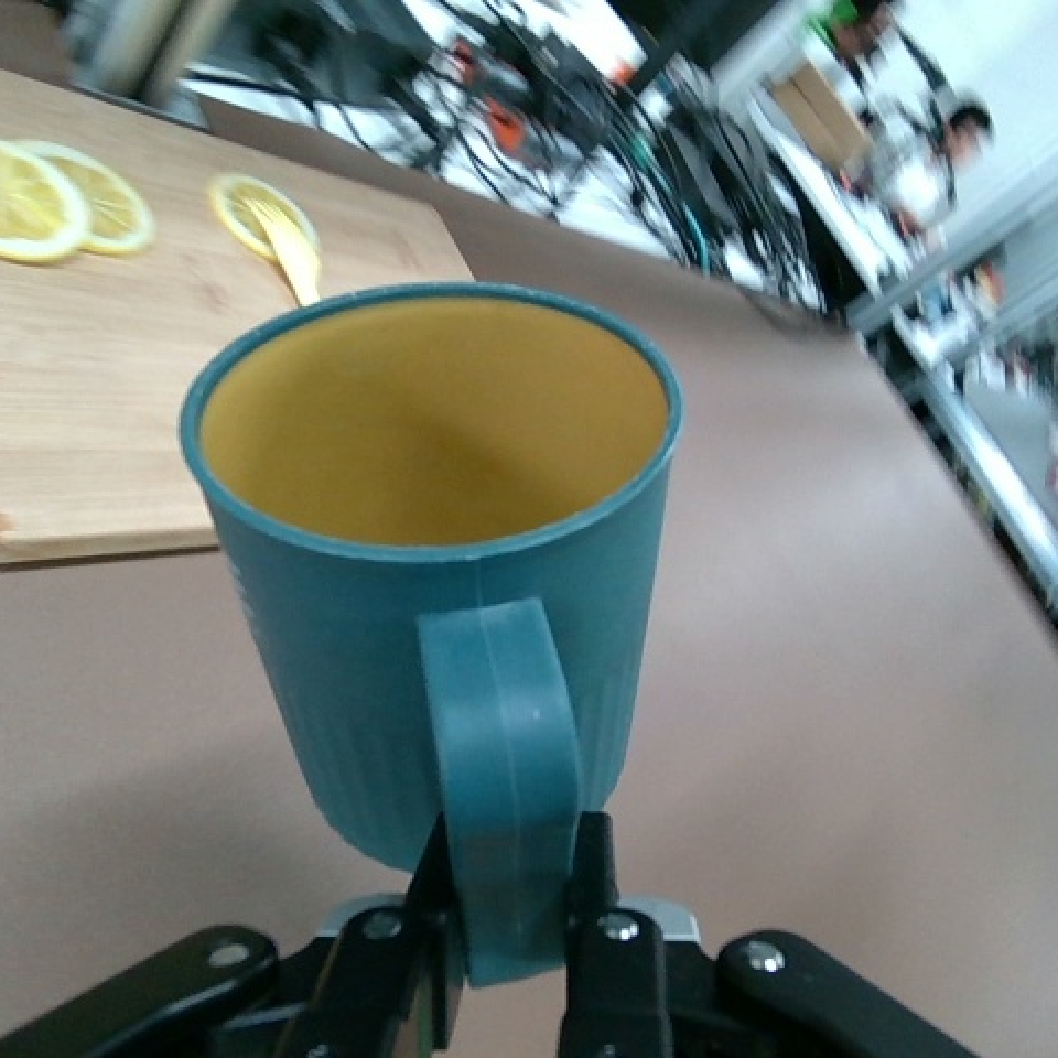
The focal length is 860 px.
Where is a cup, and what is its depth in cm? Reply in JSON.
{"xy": [428, 461], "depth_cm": 18.0}
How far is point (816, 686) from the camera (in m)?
0.644
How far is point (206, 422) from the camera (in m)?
0.127
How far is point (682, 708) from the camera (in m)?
0.505
